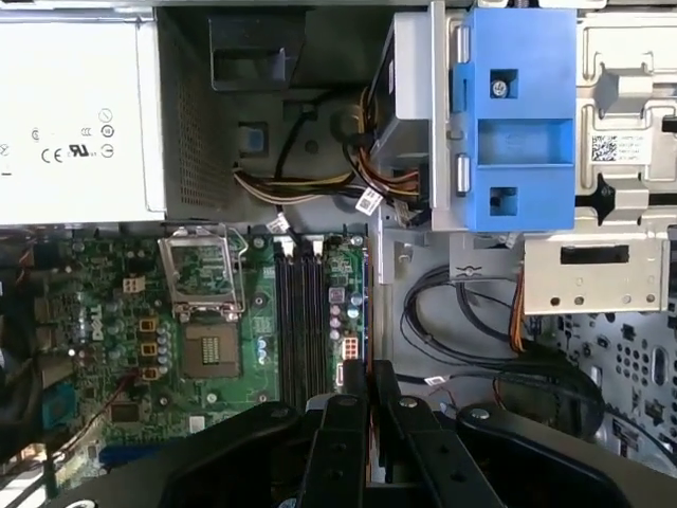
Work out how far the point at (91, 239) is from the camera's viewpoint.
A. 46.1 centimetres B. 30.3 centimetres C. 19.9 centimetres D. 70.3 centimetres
B
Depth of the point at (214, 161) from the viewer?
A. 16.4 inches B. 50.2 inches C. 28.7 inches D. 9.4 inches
D
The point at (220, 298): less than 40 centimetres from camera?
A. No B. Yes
B
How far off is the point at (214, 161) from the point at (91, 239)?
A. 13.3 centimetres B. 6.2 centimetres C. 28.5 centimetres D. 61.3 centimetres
A
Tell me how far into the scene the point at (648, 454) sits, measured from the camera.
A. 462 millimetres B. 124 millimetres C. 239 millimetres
C
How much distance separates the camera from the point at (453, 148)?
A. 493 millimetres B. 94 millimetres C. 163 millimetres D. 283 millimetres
C
